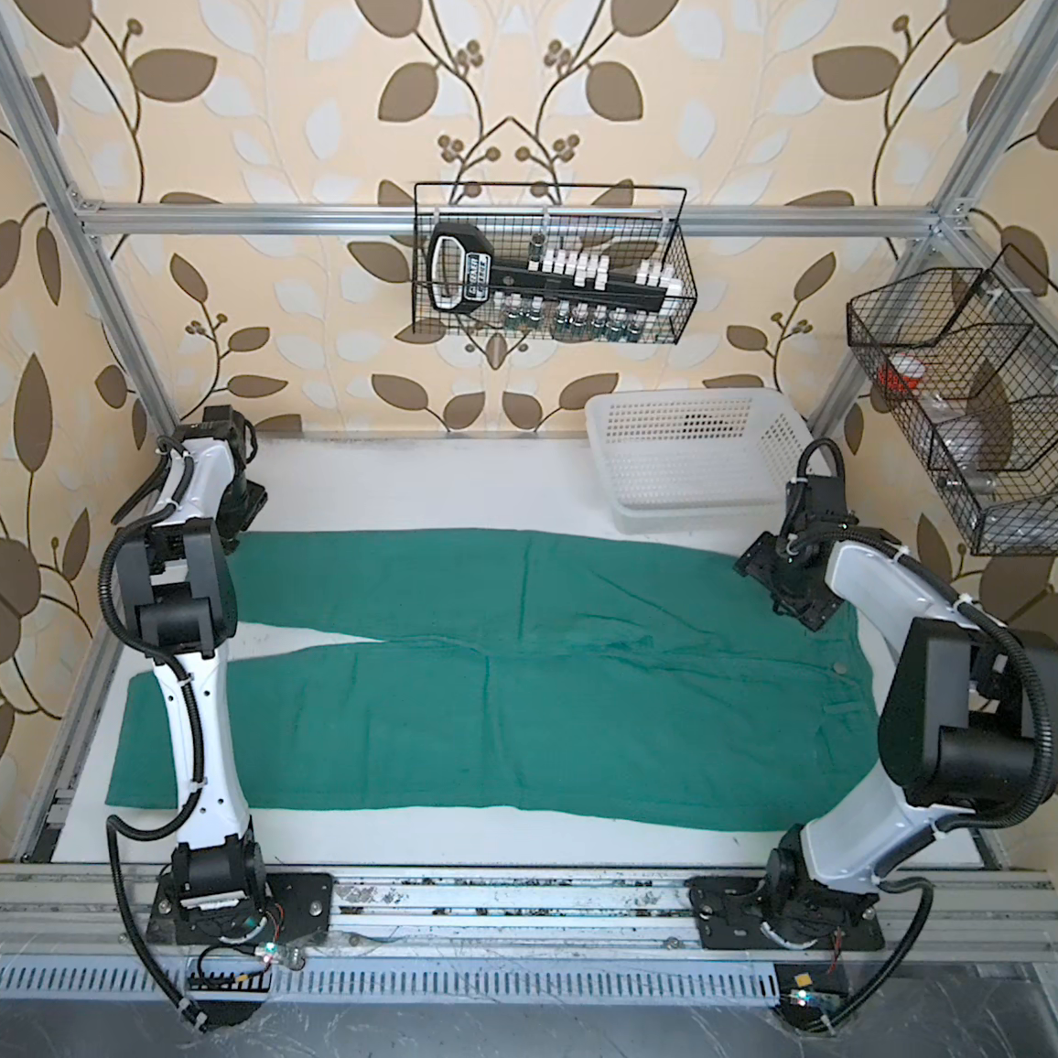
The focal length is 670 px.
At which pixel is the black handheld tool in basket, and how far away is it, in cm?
(464, 270), 86.1 cm
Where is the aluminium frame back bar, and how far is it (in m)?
(378, 220), 0.919 m
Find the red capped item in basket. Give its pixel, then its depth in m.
(899, 373), 0.826 m
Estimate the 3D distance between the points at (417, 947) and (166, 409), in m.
0.94
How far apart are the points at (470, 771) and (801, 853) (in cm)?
37.4
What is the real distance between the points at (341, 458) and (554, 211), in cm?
55.7
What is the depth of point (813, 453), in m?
0.80
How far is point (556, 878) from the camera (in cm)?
78.9
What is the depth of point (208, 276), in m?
1.03
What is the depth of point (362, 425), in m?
1.25
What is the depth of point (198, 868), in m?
0.66
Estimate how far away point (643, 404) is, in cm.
115.6
